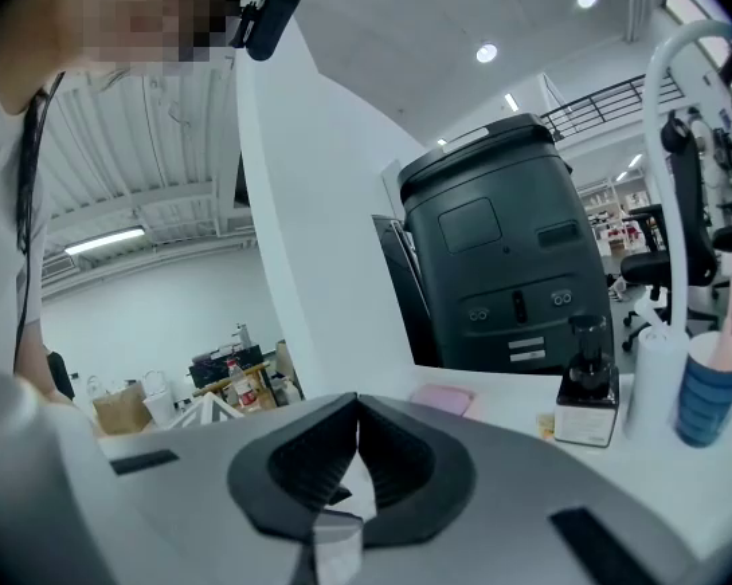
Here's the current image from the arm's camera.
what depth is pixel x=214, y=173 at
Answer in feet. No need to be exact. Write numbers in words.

six feet

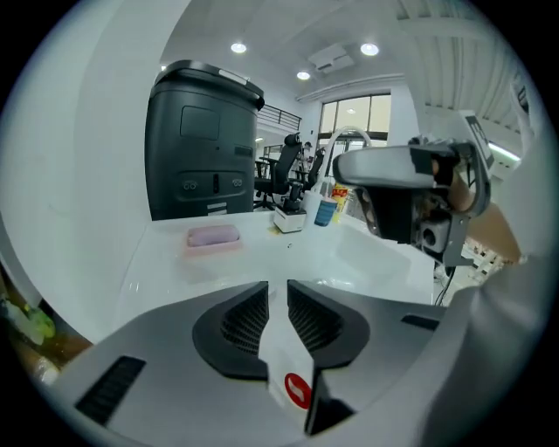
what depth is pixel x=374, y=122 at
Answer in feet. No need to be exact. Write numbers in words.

twelve feet

